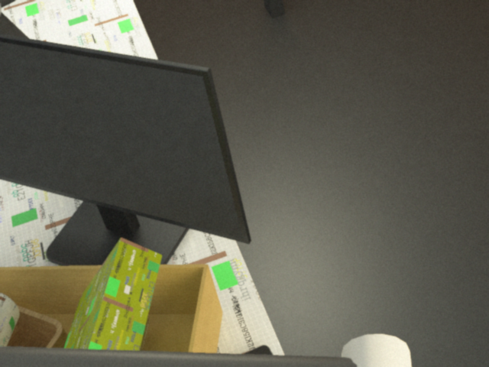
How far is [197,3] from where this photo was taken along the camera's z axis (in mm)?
3085

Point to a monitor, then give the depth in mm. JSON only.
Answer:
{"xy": [117, 147], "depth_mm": 1177}

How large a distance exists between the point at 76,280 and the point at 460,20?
1960 mm

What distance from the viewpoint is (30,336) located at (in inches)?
48.93

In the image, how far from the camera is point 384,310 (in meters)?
1.970

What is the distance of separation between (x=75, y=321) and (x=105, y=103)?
1.000ft

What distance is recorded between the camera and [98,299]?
100.8 cm

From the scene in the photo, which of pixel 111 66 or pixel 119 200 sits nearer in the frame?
pixel 111 66

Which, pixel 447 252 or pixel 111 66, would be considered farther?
pixel 447 252

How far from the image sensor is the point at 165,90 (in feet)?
3.404

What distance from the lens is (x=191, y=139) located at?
42.81 inches

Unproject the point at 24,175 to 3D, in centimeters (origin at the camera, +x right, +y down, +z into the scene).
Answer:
(-37.5, -1.4, 135.9)

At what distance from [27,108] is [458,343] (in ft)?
3.839

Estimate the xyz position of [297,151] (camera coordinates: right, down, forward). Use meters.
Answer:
(0.161, -0.096, 2.415)

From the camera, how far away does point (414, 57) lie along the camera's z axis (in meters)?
2.640

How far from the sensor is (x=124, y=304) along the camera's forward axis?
993mm

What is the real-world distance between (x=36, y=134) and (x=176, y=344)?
1.285 ft
